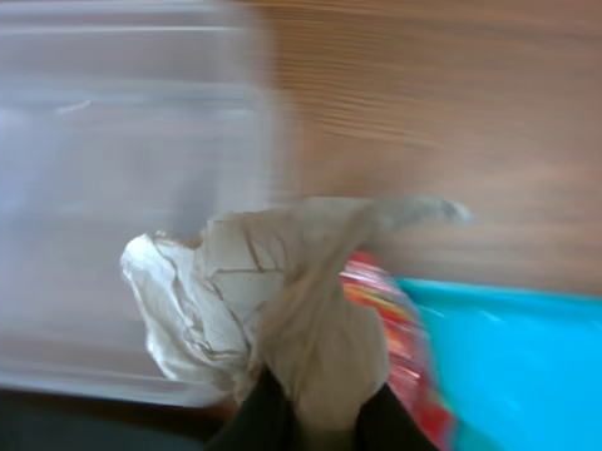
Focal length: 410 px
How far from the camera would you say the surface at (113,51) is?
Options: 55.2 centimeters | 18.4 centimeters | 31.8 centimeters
31.8 centimeters
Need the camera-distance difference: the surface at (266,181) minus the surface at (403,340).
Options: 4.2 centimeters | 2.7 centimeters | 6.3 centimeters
4.2 centimeters
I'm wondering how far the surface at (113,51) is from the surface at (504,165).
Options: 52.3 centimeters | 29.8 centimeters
29.8 centimeters
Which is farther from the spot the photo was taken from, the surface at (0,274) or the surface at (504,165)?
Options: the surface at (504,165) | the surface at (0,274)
the surface at (0,274)
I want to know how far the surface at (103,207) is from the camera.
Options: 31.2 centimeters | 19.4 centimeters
31.2 centimeters
